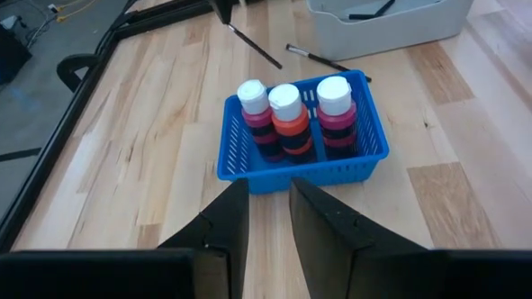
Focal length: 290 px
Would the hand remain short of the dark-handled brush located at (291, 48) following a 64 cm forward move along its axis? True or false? False
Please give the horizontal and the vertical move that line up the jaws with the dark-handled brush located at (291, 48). The planar move that aligns the end effector with the dark-handled brush located at (291, 48) is 5.9 cm to the right and 3.5 cm up.
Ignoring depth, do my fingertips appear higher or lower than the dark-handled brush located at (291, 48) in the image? In the image, the fingertips appear lower than the dark-handled brush located at (291, 48).
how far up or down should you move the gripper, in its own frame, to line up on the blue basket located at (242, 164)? The TCP, moving up or down in gripper coordinates to center on the blue basket located at (242, 164), needs to go 8.2 cm down.
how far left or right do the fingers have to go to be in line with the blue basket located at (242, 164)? The lateral offset of the blue basket from the gripper fingertips is 1.4 cm to the left.
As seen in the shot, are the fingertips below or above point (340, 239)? In the shot, the fingertips are above point (340, 239).
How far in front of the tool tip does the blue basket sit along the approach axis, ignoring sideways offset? The blue basket lies ahead of the gripper tips, along the gripper axis, by 20.0 cm.
